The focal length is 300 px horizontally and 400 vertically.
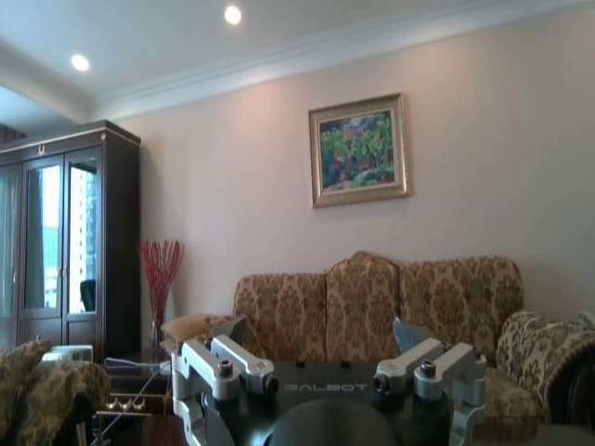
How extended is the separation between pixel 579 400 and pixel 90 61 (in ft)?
13.002

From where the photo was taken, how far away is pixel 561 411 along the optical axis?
51.85 inches

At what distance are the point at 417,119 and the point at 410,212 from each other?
22.92 inches

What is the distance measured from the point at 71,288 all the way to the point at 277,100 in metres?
2.328

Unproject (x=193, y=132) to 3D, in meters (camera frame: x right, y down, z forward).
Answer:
(-1.065, -0.722, 3.040)

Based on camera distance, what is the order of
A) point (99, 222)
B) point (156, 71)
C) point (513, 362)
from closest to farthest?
point (513, 362) → point (99, 222) → point (156, 71)

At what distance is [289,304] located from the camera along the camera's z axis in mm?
2296

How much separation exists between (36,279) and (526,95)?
447.1 centimetres

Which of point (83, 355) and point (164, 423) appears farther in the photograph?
point (83, 355)

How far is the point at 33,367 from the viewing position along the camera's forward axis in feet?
4.605

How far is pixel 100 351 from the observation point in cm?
259.0

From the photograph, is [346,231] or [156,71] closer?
[346,231]

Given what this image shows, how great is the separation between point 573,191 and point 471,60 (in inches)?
40.73

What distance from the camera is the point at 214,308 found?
280.4 cm

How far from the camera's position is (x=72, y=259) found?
2.818m

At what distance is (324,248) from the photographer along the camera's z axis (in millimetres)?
2610

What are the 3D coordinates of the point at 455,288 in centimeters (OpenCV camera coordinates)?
(104.1, 30.4, 201.5)

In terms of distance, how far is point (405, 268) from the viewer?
218.3cm

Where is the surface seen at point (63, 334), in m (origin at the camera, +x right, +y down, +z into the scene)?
(-2.167, 0.732, 2.756)

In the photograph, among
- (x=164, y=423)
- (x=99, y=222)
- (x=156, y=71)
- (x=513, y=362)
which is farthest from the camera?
(x=156, y=71)

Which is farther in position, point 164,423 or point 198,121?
point 198,121

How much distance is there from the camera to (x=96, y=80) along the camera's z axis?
310.2 cm

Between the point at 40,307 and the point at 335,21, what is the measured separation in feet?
11.067
